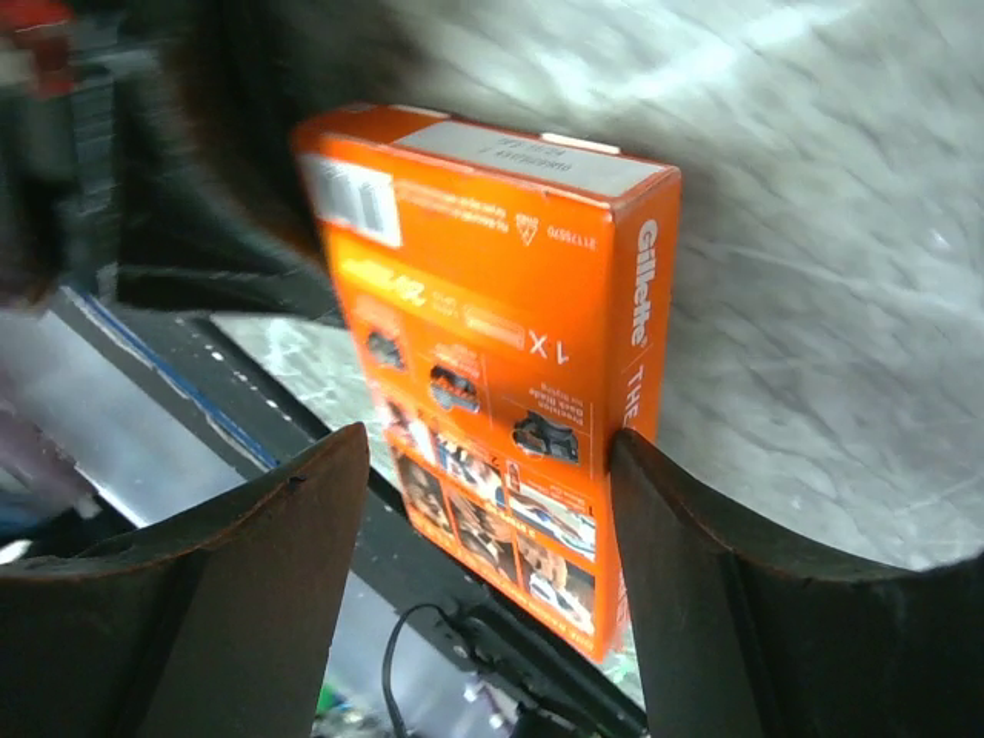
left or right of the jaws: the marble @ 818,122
right

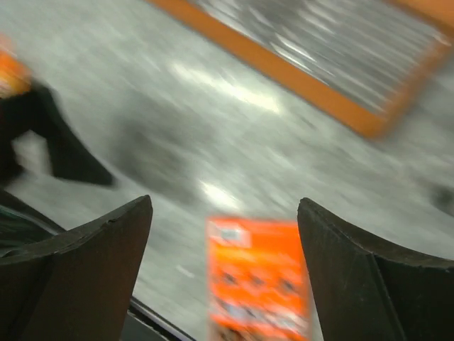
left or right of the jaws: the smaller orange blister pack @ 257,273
right

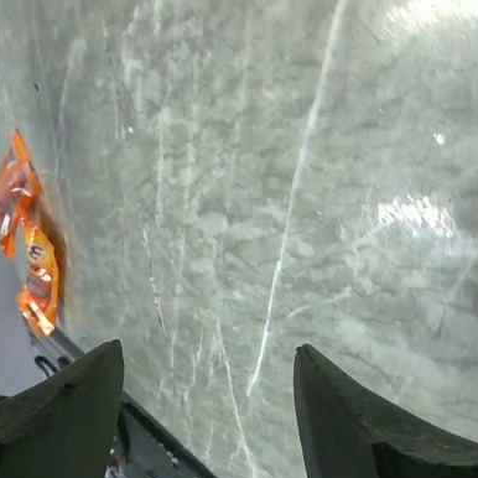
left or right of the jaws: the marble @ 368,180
right

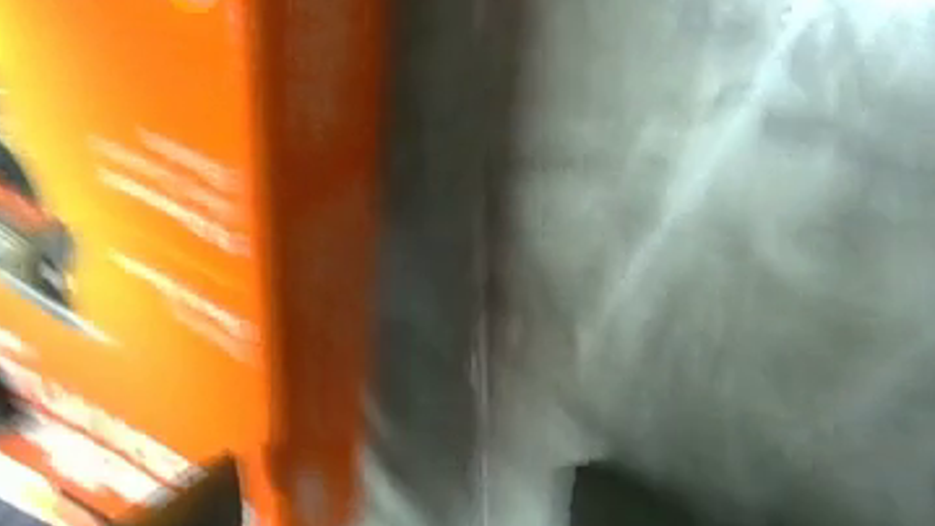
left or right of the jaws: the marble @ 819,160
right

